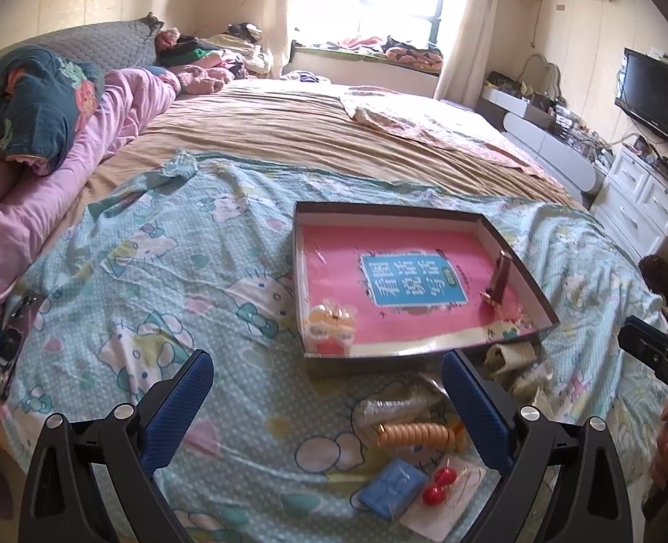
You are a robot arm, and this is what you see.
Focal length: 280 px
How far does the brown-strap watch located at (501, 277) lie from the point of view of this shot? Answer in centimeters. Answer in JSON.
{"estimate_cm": 30.6}
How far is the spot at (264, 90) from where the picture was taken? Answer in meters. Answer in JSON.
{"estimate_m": 1.147}
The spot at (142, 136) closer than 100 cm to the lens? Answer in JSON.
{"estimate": true}
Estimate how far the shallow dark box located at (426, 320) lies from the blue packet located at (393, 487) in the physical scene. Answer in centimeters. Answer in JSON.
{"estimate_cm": 17.8}
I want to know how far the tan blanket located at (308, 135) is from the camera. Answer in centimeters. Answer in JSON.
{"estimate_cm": 67.4}
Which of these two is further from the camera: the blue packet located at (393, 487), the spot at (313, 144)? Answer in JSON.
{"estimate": "spot at (313, 144)"}
